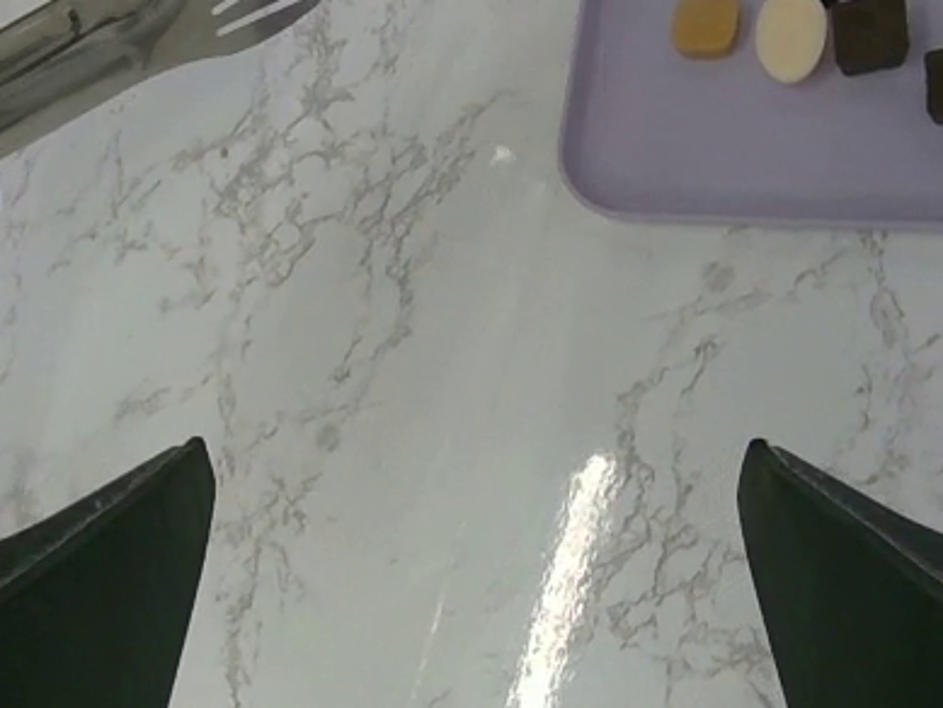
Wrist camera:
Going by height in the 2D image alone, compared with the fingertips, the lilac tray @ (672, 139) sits higher.
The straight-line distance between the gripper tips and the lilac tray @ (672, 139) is 28.9 cm.
